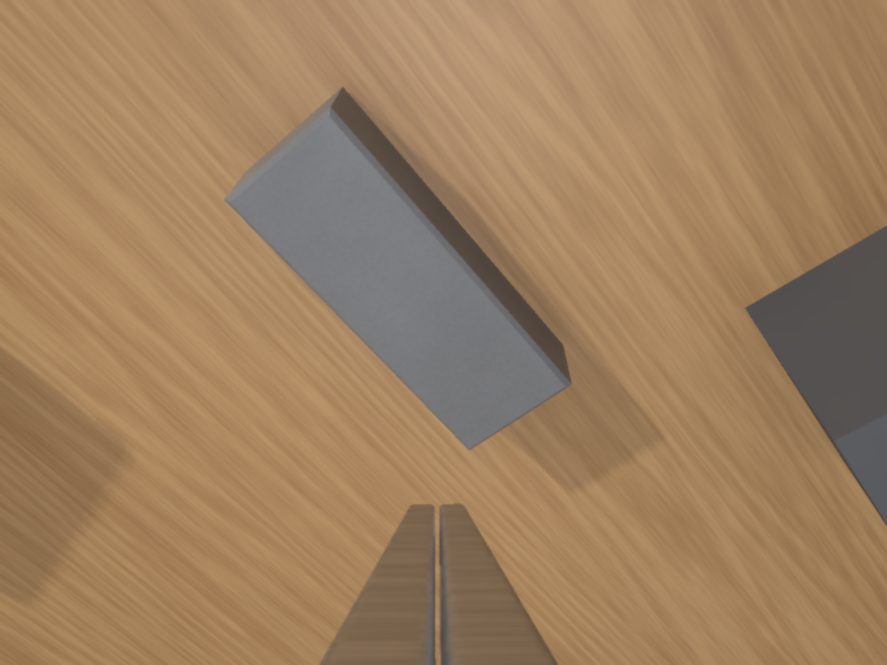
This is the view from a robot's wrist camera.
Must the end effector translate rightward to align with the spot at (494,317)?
yes
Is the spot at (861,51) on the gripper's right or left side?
right
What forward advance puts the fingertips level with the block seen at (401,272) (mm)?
72 mm
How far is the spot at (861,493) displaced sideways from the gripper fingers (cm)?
11.2 cm to the right
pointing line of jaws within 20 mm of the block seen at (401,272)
yes
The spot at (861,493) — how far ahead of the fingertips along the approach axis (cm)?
8.6 cm
